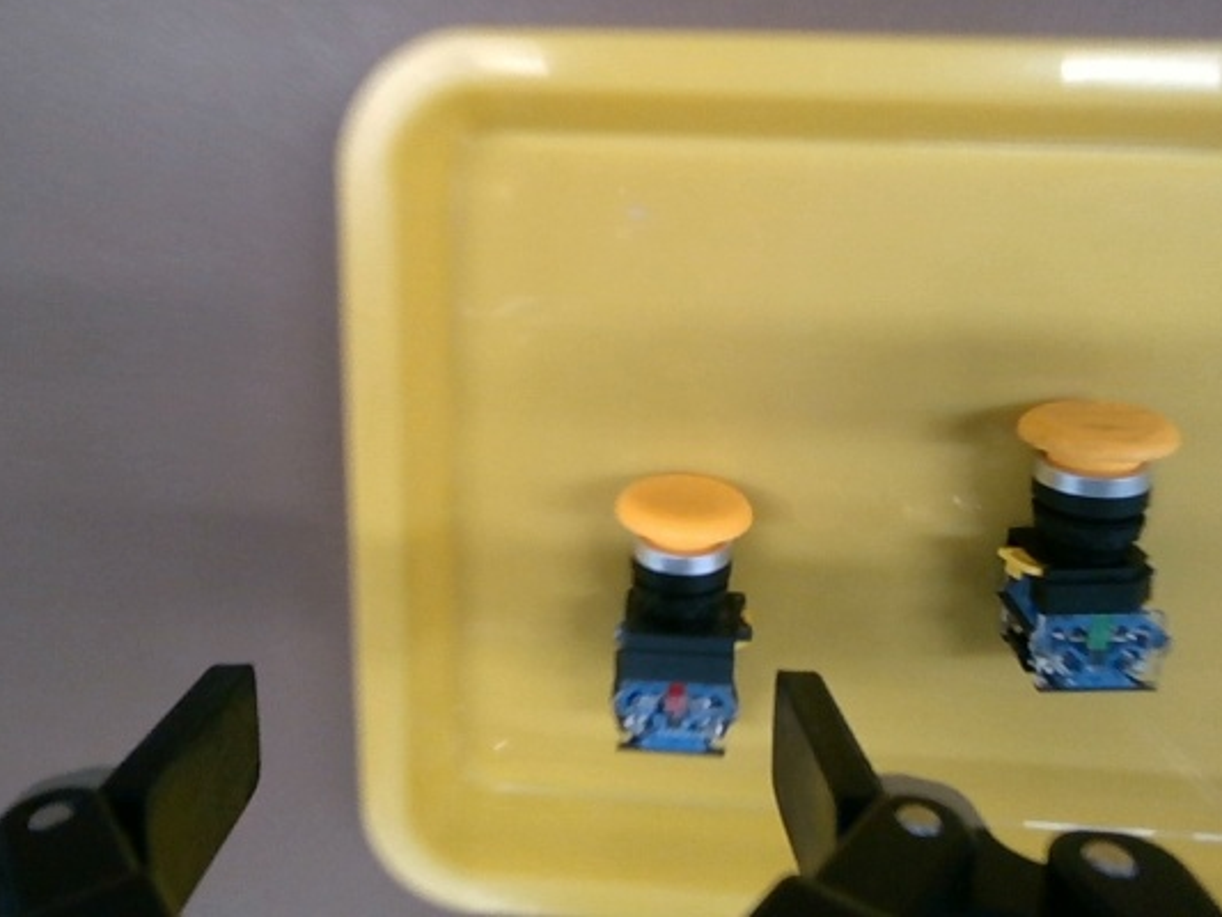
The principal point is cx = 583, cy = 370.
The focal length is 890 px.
Using a camera-centered coordinate system with x right, y down, z forward, where is the matt-capped yellow button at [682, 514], in cm?
(2.8, 4.1, 25.0)
